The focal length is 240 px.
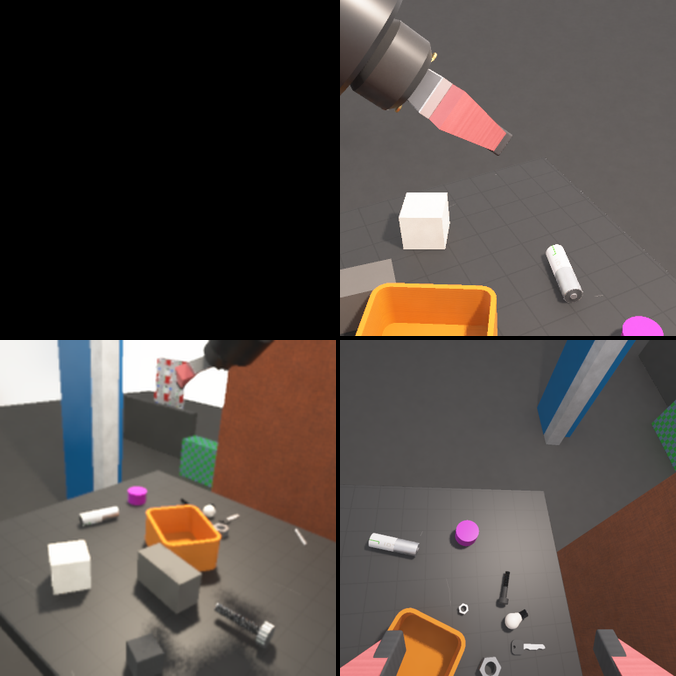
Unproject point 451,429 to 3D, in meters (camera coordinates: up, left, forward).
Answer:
(0.507, 0.372, 1.544)

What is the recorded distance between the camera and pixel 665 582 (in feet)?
1.767

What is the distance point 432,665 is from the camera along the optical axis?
0.314m

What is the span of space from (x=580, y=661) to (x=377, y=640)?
0.756 metres

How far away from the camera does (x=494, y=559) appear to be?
405 millimetres

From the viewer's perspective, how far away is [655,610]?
0.560m

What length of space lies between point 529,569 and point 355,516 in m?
0.298

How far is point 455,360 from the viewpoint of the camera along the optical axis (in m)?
1.878

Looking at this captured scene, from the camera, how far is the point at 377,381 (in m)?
1.571

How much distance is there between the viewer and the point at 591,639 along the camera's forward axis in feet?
2.560

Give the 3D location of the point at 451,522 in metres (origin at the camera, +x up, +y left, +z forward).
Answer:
(-0.025, 0.100, 0.414)

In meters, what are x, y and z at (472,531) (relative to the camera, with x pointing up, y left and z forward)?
(-0.038, 0.059, 0.391)

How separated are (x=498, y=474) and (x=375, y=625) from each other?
1.224m

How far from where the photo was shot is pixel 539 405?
5.912 ft

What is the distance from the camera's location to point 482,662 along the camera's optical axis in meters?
0.327

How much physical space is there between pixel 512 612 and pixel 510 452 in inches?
51.95
